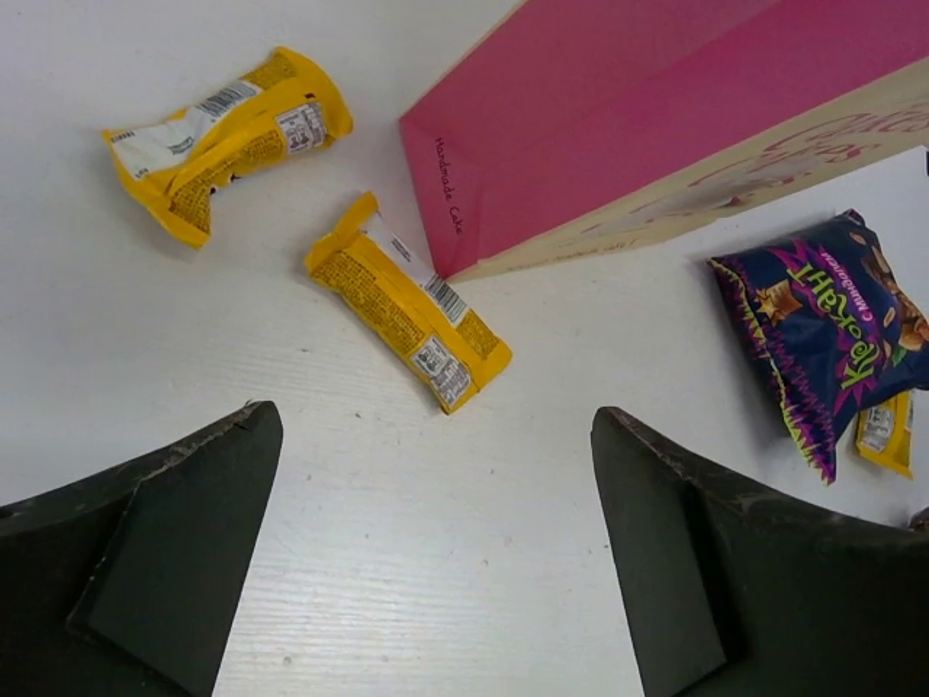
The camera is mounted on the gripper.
Along the camera's viewing axis, the purple chip bag located at 833,334 is forty-five centimetres out.
In the photo, the purple chip bag located at 833,334 is found to the right of the gripper.
